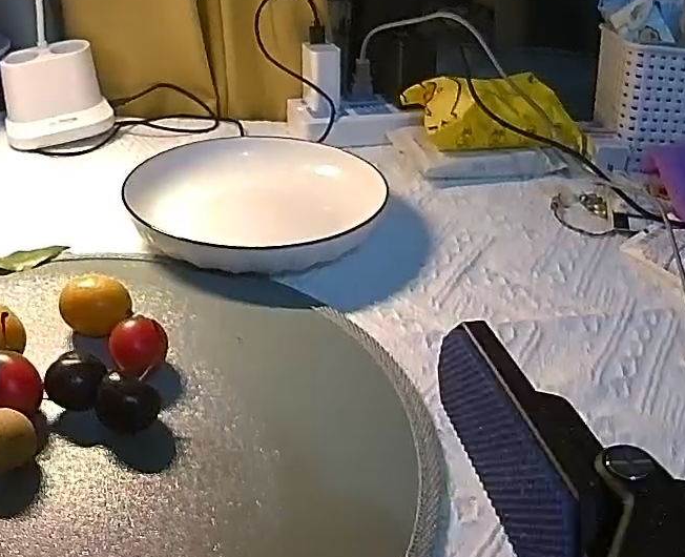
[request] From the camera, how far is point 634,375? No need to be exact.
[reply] 32 centimetres
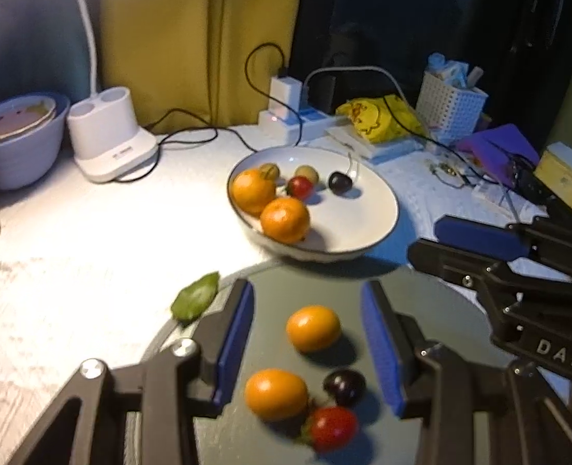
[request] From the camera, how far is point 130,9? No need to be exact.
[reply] 27 centimetres
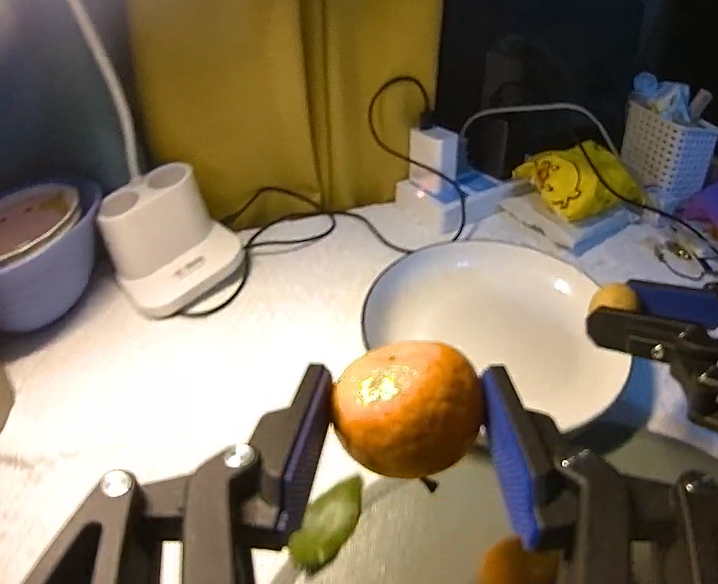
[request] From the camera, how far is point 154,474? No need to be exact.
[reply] 20 centimetres
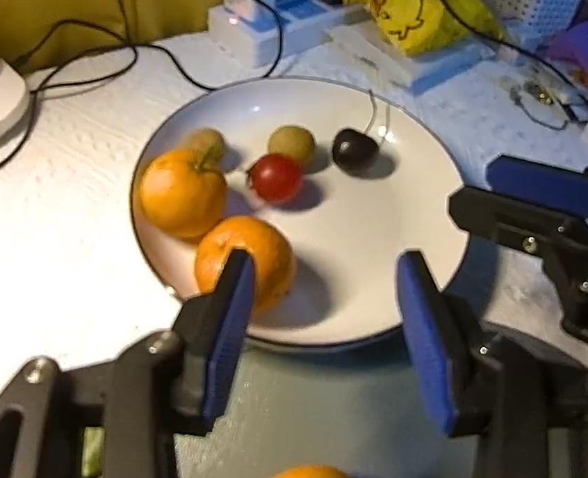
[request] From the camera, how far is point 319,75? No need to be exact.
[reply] 31 centimetres
